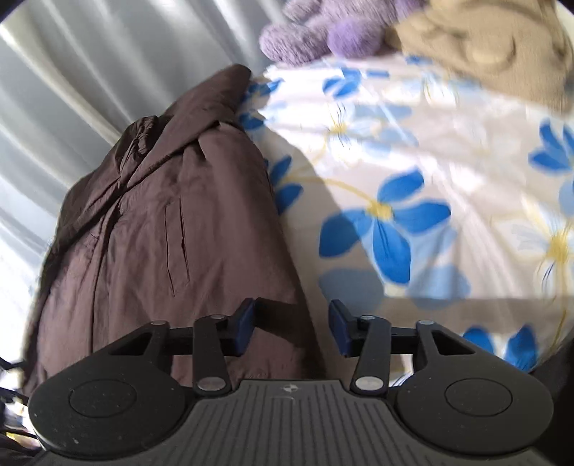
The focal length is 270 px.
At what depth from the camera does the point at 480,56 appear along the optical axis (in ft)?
0.73

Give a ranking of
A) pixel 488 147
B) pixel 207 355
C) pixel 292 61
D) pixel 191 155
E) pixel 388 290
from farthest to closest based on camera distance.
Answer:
pixel 292 61 > pixel 191 155 > pixel 488 147 > pixel 388 290 > pixel 207 355

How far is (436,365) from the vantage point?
2.33 inches

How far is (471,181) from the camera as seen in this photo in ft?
0.60

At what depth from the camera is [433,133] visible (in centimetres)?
22.9

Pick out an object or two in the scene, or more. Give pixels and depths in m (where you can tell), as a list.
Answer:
- tan cloth (495, 46)
- grey curtain (71, 71)
- garment (161, 233)
- slit pocket (175, 243): 0.227 m

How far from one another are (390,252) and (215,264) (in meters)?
0.13

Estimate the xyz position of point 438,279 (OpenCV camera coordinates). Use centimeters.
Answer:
(9.7, 2.1, 15.3)

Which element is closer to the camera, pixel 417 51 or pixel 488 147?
pixel 488 147

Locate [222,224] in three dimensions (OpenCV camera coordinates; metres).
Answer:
(-0.054, -0.018, 0.213)

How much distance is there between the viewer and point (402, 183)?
205mm

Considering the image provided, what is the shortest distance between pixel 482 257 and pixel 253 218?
0.550 ft

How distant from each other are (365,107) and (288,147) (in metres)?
0.12

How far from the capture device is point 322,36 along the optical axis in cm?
40.2

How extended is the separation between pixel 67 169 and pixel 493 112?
1053 millimetres

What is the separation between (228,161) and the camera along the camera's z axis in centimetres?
24.0

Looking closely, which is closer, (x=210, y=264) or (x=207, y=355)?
(x=207, y=355)

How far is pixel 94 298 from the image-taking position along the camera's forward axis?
242mm
